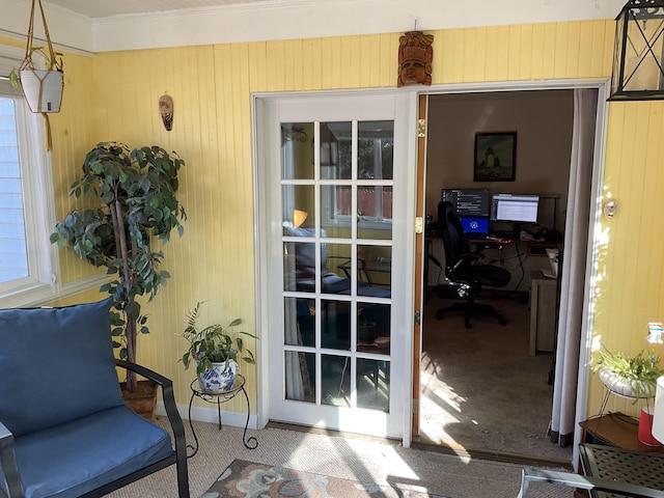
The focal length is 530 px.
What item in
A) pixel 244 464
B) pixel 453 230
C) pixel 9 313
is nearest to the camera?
pixel 9 313

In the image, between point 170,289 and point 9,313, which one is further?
point 170,289

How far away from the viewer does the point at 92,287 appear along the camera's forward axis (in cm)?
317

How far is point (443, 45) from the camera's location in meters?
2.59

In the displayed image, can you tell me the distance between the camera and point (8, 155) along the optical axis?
272 centimetres

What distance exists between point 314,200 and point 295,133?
1.30 feet

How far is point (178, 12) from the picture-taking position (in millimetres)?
2896

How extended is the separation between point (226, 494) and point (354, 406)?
906mm

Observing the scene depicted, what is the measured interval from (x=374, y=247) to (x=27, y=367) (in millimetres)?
1754

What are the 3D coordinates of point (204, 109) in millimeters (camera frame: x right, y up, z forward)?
(-718, 789, 2990)

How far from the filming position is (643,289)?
252 cm

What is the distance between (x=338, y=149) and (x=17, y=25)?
5.56 feet

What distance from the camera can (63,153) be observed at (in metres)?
2.93

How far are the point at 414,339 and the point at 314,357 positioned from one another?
616 mm

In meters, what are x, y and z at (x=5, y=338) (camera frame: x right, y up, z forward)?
(-1.37, -0.38, 2.22)

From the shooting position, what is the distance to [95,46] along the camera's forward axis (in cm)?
308

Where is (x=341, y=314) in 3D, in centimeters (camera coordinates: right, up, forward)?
(6, -38, 307)

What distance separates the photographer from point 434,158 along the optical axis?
6223 mm

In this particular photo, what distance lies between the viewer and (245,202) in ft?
9.84

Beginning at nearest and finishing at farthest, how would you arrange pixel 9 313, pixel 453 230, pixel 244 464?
1. pixel 9 313
2. pixel 244 464
3. pixel 453 230

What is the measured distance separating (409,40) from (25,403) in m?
2.34

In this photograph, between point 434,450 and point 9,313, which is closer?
point 9,313

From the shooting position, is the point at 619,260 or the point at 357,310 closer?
the point at 619,260
